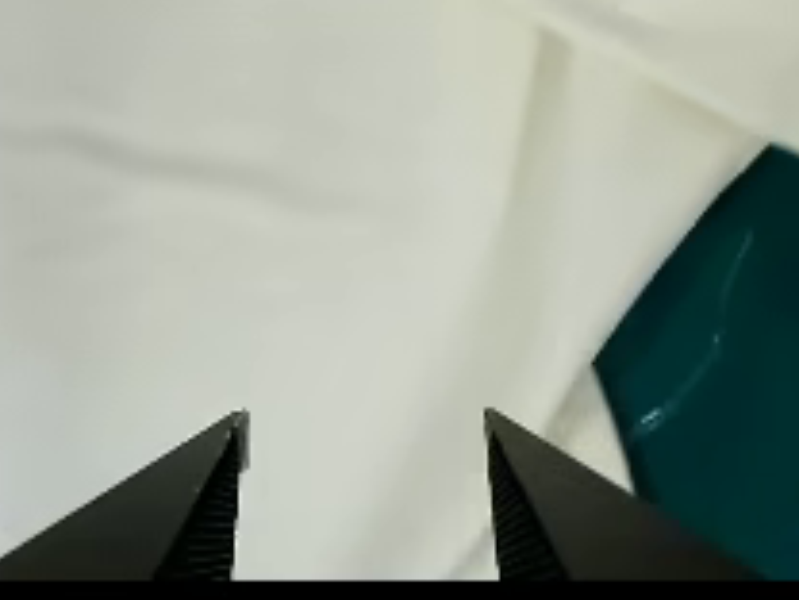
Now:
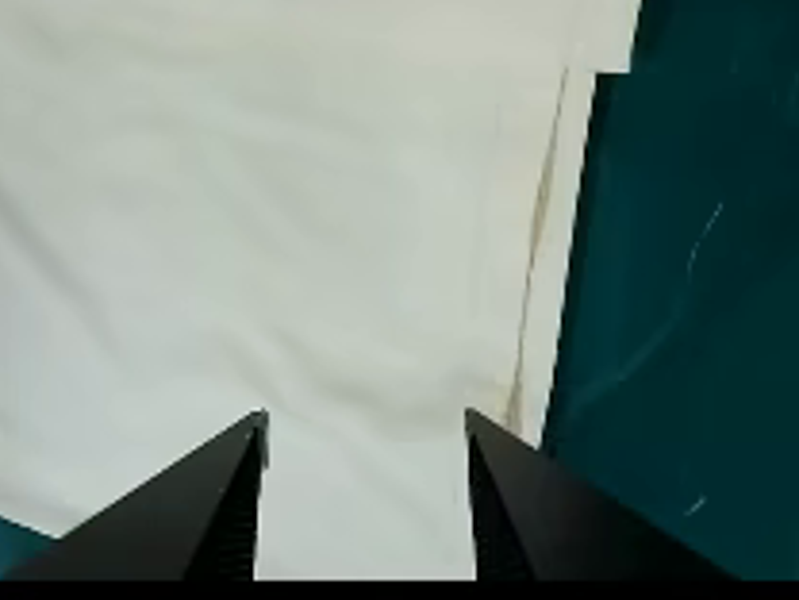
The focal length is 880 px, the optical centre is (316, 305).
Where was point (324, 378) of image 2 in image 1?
[368, 537]
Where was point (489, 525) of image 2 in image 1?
on the gripper
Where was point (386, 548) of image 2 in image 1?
out of view
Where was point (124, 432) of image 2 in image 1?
hidden
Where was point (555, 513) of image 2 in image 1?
on the gripper
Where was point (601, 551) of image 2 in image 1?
on the gripper
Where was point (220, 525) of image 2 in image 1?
on the gripper
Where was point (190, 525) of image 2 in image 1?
on the gripper
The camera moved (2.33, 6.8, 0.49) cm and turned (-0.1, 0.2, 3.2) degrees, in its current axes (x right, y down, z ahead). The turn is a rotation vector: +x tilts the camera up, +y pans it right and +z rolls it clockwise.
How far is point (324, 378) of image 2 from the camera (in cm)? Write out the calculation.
Same point in image 1: (368, 537)
Lens distortion: small
With the camera's turn undone = (368, 537) rotated by (0.1, -0.2, -3.2) degrees = (378, 532)
Parallax in y = 532 − 378 = 154 px
Pixels from centre = 532 − 305 = 227 px
Depth = (focal length × move down − pixels from centre × move ahead) ÷ parallax = (880 × 6.8 − 227 × 0.49) ÷ 154 = (5984 − 111.23) ÷ 154 = 5872.77 ÷ 154 = 38.1 cm
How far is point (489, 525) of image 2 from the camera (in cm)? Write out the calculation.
Same point in image 1: it moves with the camera, so can't triangulate
Estimated depth ≈ 14.5 cm
